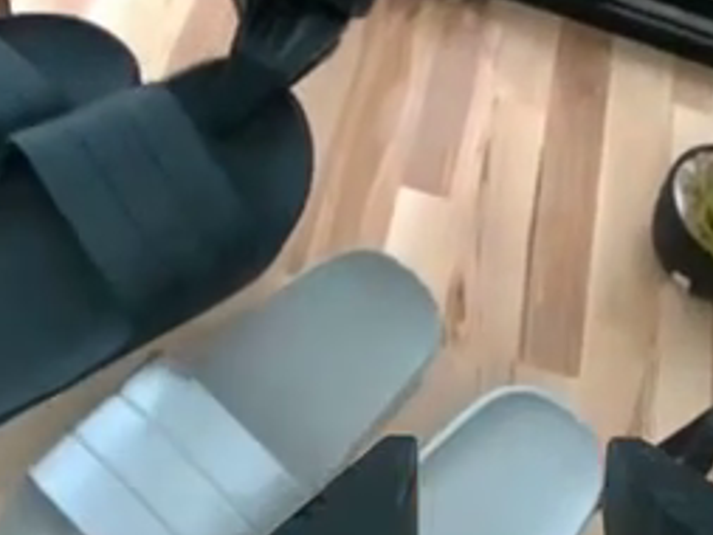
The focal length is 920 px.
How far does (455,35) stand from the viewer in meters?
0.670

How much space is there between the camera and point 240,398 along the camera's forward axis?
421 mm

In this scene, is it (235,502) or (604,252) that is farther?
(604,252)

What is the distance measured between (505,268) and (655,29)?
0.261 metres

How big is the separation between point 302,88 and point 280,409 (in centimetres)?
26.8

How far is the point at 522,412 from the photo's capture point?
1.394 feet

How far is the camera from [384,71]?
639 millimetres

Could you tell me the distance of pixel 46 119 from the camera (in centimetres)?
45.2

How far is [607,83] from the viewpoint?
0.676 metres

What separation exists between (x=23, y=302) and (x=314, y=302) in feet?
0.434

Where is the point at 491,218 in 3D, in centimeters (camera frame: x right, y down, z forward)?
(8.9, -3.2, 59.0)

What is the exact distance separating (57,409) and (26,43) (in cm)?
18.6

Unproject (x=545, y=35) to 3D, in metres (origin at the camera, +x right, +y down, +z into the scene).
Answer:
(0.143, -0.174, 0.688)

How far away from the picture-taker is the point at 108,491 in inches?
14.26

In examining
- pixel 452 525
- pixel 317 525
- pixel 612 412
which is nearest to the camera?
pixel 317 525

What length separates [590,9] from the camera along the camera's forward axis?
0.695m

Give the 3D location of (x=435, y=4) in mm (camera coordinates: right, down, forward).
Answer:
(60, -194, 683)

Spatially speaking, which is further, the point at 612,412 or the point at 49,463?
the point at 612,412

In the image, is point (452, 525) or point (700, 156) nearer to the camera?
point (452, 525)

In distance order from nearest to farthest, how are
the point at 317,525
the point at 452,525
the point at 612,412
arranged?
1. the point at 317,525
2. the point at 452,525
3. the point at 612,412

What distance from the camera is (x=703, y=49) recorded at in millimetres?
699

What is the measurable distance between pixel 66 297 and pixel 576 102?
40.7 centimetres

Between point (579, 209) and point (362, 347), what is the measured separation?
231 mm
